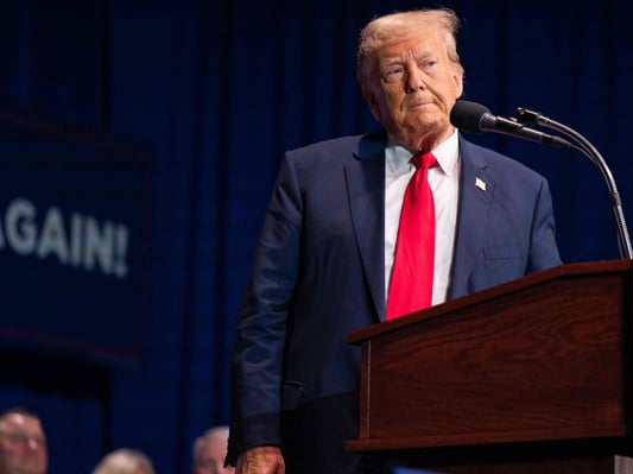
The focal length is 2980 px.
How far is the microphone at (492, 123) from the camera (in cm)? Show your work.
Edge pixels: (450, 111), (572, 144)
True size across the view ≈ 18.4 cm
Size in the image = √((572 − 450)² + (144 − 111)²) = 126 px
Depth = focal length × true size / size in the image = 2980 × 18.4 / 126 = 435.2 cm
